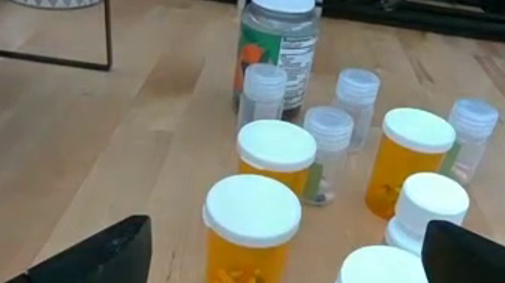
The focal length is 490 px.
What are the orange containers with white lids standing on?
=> They are standing on a wooden surface.
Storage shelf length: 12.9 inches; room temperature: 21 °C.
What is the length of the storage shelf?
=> 12.9 inches
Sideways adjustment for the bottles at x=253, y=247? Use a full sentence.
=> The lateral offset of the bottles at x=253, y=247 from the gripper fingertips is 0.6 cm left.
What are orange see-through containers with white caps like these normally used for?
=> Holding prescription pills
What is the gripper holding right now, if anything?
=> Nothing
